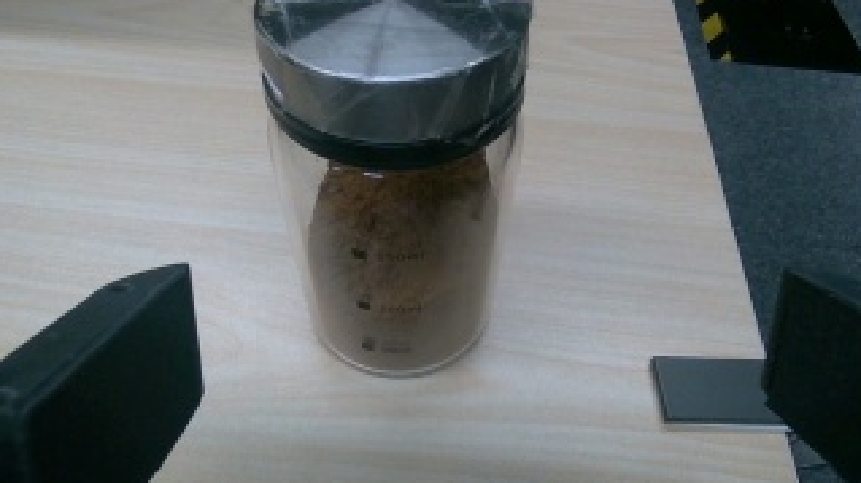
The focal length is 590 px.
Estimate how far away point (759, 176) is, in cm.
103.8
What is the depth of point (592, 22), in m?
0.275
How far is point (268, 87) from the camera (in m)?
0.102
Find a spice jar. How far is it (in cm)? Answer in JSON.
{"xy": [395, 163], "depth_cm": 9.9}
